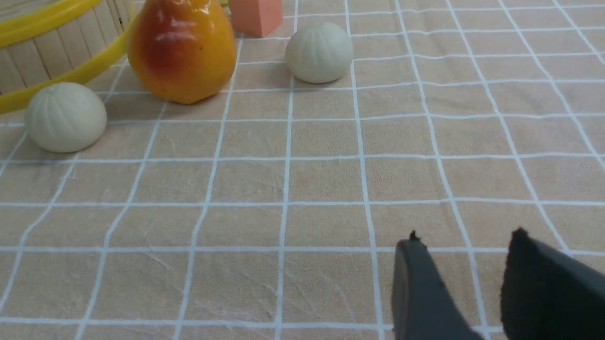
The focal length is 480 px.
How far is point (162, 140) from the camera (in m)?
0.333
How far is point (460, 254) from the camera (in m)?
0.247
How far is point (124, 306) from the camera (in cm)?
24.2
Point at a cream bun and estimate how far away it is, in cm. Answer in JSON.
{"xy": [319, 52], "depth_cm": 34.5}
